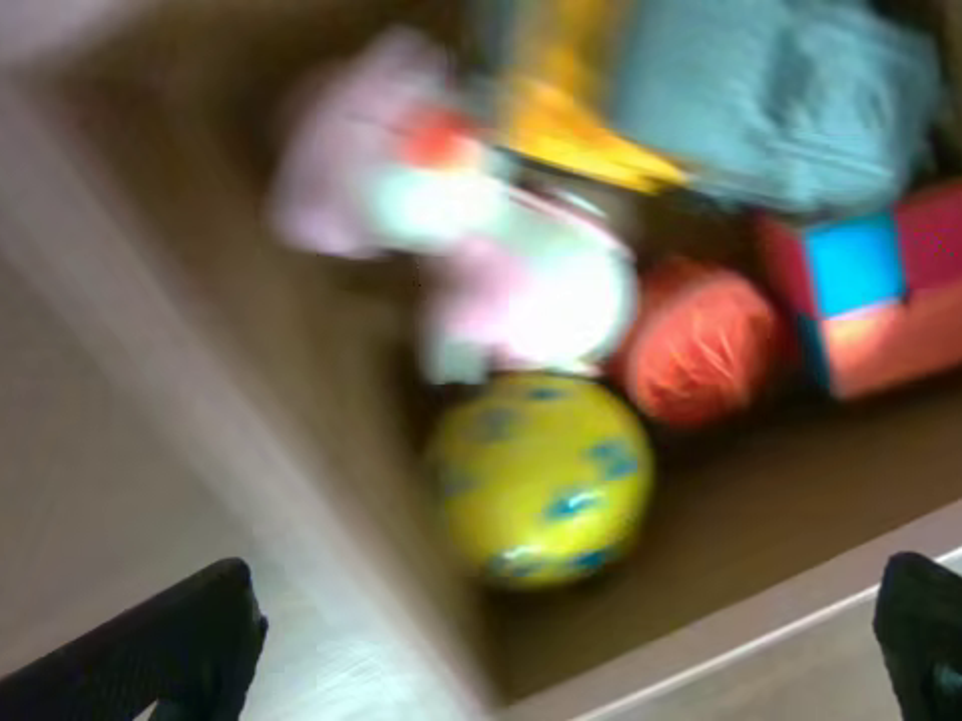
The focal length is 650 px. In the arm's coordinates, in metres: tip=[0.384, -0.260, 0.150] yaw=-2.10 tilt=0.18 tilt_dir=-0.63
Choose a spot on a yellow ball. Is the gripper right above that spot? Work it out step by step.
Yellow ball: pixel (540, 449)
Spot straight below the gripper: (568, 378)
Gap right in the picture ≈ -0.008 m
Gap up in the picture ≈ -0.015 m
Picture right, in the arm's axes = (cos(yaw), sin(yaw)) = (cos(-2.10), sin(-2.10)) = (-0.505, -0.863)
Picture up, in the arm's axes = (-sin(yaw), cos(yaw)) = (0.863, -0.505)
Move = gap right × picture right + gap up × picture up = -0.008 × (-0.505, -0.863) + (-0.015) × (0.863, -0.505) = (-0.009, 0.014) m
New position = tip + move = (0.384, -0.260) + (-0.009, 0.014) = (0.375, -0.246) m
Distance to move = √((-0.009)² + 0.014²) = 0.017 m
Lined up (within 0.02 m)? 0.017 < 0.02, so yes
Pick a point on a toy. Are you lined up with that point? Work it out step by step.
Toy: pixel (882, 277)
Spot straight below the gripper: (568, 378)
Gap right in the picture ≈ 0.088 m
Gap up in the picture ≈ 0.032 m
Picture right, in the arm's axes = (cos(yaw), sin(yaw)) = (cos(-2.10), sin(-2.10)) = (-0.505, -0.863)
Picture up, in the arm's axes = (-sin(yaw), cos(yaw)) = (0.863, -0.505)
Move = gap right × picture right + gap up × picture up = 0.088 × (-0.505, -0.863) + 0.032 × (0.863, -0.505) = (-0.017, -0.092) m
New position = tip + move = (0.384, -0.260) + (-0.017, -0.092) = (0.367, -0.352) m
Distance to move = √((-0.017)² + (-0.092)²) = 0.094 m
Lined up (within 0.02 m)? 0.094 ≥ 0.02, so no
